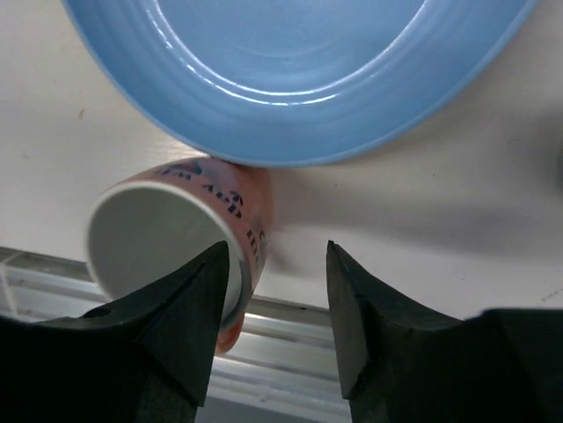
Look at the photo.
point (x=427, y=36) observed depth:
133 mm.
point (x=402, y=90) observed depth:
137 mm.
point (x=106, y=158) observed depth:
218 mm.
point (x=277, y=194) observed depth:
203 mm.
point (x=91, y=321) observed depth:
67 mm.
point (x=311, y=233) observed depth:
209 mm.
